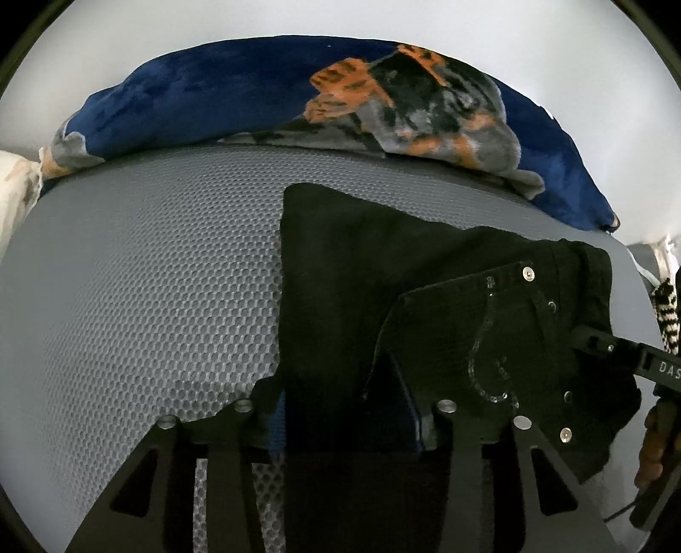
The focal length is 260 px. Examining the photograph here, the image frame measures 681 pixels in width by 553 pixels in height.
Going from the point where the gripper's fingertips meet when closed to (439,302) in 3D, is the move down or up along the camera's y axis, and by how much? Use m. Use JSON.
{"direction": "up", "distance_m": 0.027}

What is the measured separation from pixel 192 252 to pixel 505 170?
0.996 feet

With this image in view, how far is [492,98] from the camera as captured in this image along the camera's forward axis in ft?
0.587

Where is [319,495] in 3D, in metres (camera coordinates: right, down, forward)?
(-0.009, 0.081, 0.078)

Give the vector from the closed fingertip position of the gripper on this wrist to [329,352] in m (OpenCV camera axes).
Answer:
(-0.005, -0.009, -0.026)

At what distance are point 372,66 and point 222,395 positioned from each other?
10.33 inches

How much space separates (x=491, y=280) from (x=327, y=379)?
104mm

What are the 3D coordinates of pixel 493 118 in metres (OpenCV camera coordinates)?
(0.150, -0.167, 0.187)

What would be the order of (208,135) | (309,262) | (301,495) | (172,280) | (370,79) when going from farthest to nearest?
(208,135), (370,79), (172,280), (309,262), (301,495)

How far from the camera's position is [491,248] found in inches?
5.49

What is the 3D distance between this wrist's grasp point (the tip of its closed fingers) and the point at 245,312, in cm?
5.9

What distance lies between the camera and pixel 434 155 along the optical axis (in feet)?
0.726

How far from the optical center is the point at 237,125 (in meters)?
0.193

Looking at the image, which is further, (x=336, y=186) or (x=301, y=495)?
(x=336, y=186)

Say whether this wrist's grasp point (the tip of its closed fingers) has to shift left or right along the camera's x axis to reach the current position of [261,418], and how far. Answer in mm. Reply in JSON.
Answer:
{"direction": "left", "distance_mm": 25}

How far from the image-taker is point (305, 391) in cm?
9.8

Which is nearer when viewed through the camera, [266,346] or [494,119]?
[266,346]

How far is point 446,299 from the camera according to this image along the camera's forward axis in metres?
0.126

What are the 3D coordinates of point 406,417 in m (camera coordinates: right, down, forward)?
(0.021, 0.042, 0.076)

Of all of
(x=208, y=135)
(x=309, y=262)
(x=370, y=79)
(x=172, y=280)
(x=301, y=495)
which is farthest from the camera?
(x=208, y=135)

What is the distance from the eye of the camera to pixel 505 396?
10.7 centimetres

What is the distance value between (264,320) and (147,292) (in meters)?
0.082

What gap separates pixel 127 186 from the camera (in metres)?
0.177

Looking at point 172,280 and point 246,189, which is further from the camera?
point 246,189

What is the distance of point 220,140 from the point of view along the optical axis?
0.692ft

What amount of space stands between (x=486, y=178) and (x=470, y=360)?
244 millimetres

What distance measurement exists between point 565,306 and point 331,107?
0.235m
